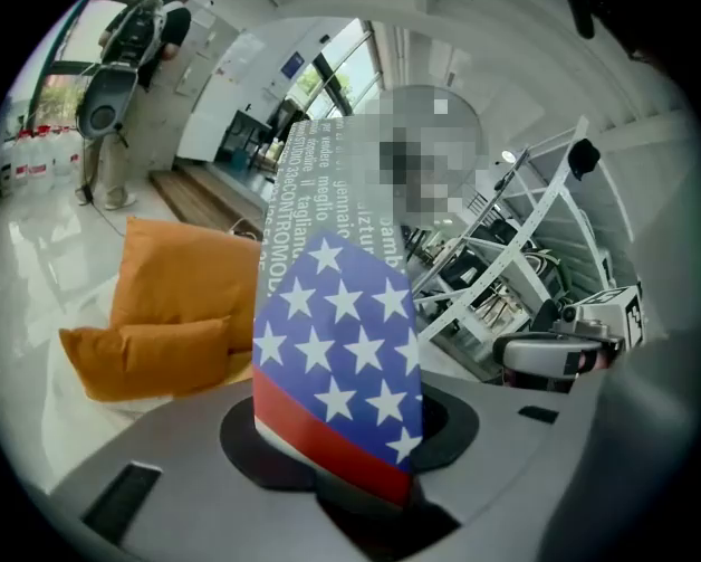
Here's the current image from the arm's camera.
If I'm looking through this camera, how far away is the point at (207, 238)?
The distance from the camera to the point at (207, 238) comes out to 0.42 m.
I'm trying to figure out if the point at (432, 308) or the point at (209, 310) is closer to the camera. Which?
Depth-wise, of the point at (432, 308) and the point at (209, 310), the nearer is the point at (209, 310).
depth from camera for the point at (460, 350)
The estimated depth of the point at (460, 350) from the camera is 1.41 m.
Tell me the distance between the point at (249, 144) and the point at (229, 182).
The estimated distance from the point at (229, 182) to the point at (249, 144) is 1.47 m.
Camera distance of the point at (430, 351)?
Relative to the camera, the point at (430, 351) sits at a depth of 1.29 m.
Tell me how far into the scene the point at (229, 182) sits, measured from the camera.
By my estimate, the point at (229, 182) is 1.49 m from the camera.
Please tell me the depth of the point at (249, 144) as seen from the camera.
The camera is separated from the point at (249, 144) by 2.17 m.
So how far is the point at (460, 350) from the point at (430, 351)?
distance from the point at (460, 350) to the point at (430, 351) is roughly 0.42 m
